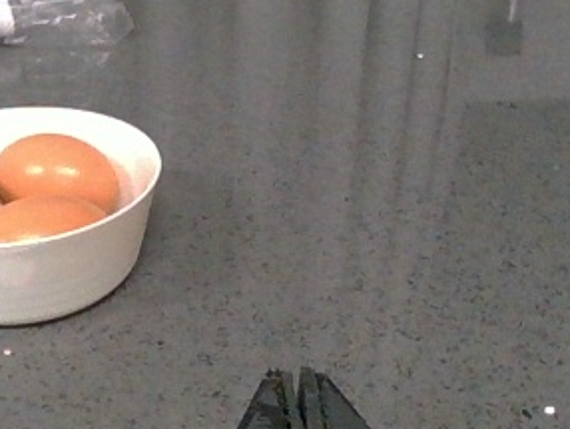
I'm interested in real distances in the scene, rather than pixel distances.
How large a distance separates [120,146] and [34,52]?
0.268m

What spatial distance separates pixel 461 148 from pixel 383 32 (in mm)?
214

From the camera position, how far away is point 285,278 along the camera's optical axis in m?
0.346

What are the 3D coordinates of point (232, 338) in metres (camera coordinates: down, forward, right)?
(0.048, 0.309, -0.021)

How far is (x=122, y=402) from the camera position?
0.274m

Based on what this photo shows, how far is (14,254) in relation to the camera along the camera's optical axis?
270 millimetres

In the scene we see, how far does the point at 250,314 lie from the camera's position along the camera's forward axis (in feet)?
1.056

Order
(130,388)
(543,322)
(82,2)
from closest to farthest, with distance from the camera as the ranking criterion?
(130,388)
(543,322)
(82,2)

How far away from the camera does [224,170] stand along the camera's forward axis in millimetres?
431

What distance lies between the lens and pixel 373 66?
0.583 metres

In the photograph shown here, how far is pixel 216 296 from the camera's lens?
0.331 meters

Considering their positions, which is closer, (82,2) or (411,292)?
(411,292)

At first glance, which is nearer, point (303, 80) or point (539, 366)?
point (539, 366)

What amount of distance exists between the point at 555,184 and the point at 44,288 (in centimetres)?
27.9

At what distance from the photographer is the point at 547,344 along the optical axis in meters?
0.318

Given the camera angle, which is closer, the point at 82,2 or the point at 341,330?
the point at 341,330

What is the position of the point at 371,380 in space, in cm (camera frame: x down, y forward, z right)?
(6.1, 29.4, 3.1)

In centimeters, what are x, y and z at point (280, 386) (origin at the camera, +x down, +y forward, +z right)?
(2.1, 9.6, -0.1)

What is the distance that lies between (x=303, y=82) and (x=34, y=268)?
311mm

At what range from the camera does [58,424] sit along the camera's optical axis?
264 mm

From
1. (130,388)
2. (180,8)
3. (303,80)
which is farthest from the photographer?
(180,8)

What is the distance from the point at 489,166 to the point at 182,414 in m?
0.252
